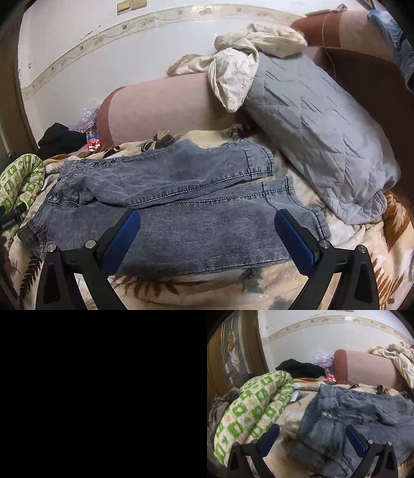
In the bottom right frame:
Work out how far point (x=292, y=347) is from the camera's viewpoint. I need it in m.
The estimated depth of point (x=292, y=347) from the camera is 0.714 m.
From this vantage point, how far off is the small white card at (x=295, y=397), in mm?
The small white card at (x=295, y=397) sits 385 mm from the camera.
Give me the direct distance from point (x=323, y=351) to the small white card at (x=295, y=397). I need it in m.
The estimated distance from the small white card at (x=295, y=397) to point (x=323, y=351) is 0.571 m.
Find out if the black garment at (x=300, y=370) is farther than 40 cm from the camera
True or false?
True
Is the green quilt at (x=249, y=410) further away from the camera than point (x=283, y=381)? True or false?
False
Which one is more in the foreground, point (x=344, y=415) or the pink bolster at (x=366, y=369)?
Between point (x=344, y=415) and the pink bolster at (x=366, y=369), the one that comes first in depth is point (x=344, y=415).
